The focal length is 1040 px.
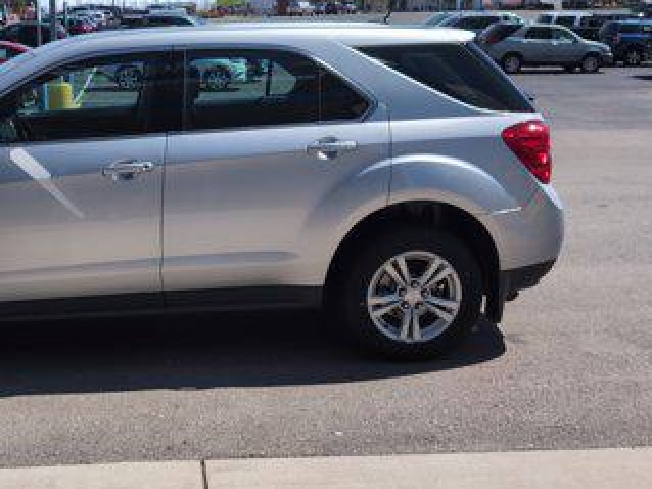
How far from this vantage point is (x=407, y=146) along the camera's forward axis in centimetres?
535

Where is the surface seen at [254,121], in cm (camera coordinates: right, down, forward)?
(-36, -63, 528)

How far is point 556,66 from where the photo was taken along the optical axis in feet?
108

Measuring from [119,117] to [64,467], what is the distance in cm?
188

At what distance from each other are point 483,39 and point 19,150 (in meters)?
28.1

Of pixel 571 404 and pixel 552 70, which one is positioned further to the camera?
pixel 552 70

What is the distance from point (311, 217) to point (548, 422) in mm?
1471

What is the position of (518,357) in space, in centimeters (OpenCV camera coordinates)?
(102, 60, 577)

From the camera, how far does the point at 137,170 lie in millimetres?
5025

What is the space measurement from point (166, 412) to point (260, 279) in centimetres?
88

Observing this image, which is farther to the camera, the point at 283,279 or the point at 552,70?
the point at 552,70

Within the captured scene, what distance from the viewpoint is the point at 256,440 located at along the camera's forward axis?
4492 millimetres

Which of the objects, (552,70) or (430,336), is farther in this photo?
(552,70)

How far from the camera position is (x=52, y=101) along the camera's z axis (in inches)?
203

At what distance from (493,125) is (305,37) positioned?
3.53ft

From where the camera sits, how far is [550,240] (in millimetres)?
5665

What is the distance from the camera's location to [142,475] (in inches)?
160

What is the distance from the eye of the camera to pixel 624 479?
4207 mm

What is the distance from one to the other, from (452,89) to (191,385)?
2066 millimetres

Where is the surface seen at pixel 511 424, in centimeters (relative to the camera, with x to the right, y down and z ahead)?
(82, 80, 479)

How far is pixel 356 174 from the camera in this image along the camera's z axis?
5271 millimetres
